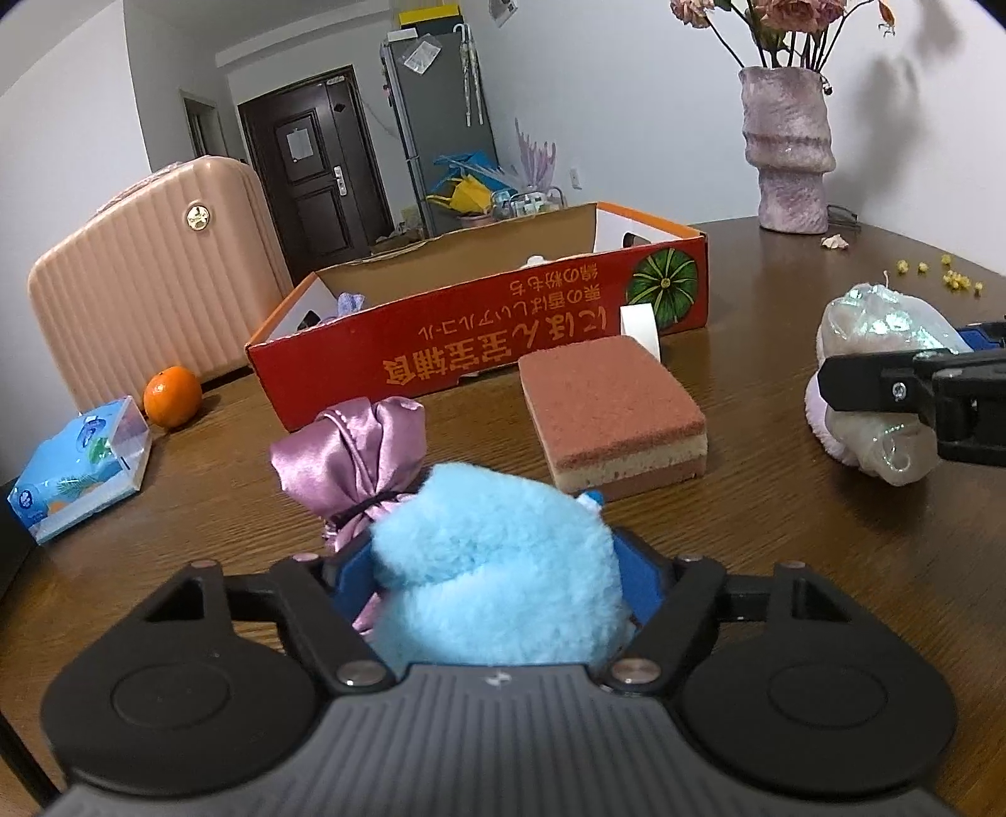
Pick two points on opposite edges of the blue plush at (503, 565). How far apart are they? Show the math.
Physical size ≈ 6.8 cm
Edges: (375, 571), (616, 561)
Size in pixels = √((616 - 375)² + (571 - 561)²) = 241 px
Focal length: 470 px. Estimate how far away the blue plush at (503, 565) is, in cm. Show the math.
Distance from the camera = focal length × physical size / size in pixels = 470 × 6.8 / 241 = 13.3 cm
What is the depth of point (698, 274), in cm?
30.1
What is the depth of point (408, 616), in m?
0.116
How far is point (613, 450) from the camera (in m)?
0.186
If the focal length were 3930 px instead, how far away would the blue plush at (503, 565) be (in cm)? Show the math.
Distance from the camera = focal length × physical size / size in pixels = 3930 × 6.8 / 241 = 110.9 cm
